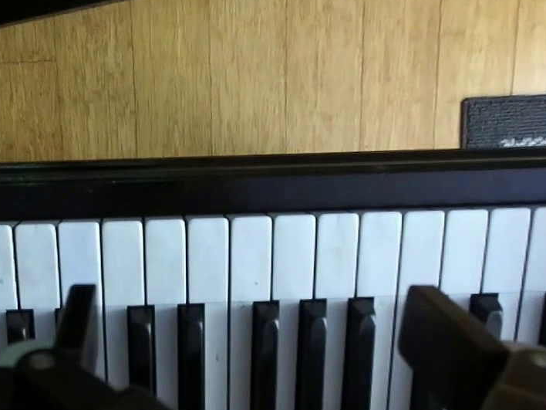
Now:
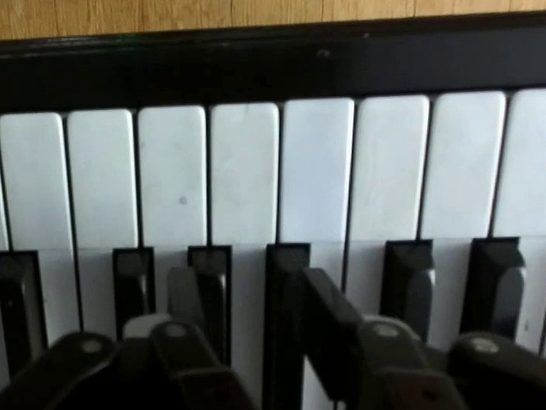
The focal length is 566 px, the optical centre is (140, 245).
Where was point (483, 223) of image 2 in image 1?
[183, 295]
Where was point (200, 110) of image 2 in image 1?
[8, 227]
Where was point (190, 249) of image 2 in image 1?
[7, 311]
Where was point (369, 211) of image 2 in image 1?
[115, 288]
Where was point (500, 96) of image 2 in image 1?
[181, 222]
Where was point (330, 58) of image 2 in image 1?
[92, 195]
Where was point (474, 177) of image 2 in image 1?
[173, 268]
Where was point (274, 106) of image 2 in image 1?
[52, 226]
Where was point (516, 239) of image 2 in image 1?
[203, 304]
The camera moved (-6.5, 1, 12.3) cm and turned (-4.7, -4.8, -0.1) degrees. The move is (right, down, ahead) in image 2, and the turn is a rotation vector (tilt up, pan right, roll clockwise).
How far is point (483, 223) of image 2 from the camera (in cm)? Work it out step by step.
In image 1: (183, 295)
Lens distortion: small
Corrected for the turn = (183, 295) rotated by (4.7, 4.8, 0.1) degrees = (231, 249)
Parallax in x = 231 - 483 = -252 px
Pixels from centre = 231 - 140 = 91 px
Depth = (focal length * move right - pixels from centre * move ahead) / parallax = (566 * (-6.5) - 91 * 12.3) / (-252) = (-3679 - 1119.3) / (-252) = -4798.3 / (-252) = 19.0 cm
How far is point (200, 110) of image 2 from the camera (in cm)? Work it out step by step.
In image 1: (8, 227)
Lens distortion: small
Corrected for the turn = (8, 227) rotated by (4.7, 4.8, 0.1) degrees = (57, 181)
Parallax in x = 57 - 200 = -143 px
Pixels from centre = 57 - 140 = -83 px
Depth = (focal length * move right - pixels from centre * move ahead) / parallax = (566 * (-6.5) - (-83) * 12.3) / (-143) = (-3679 - (-1020.9)) / (-143) = -2658.1 / (-143) = 18.6 cm
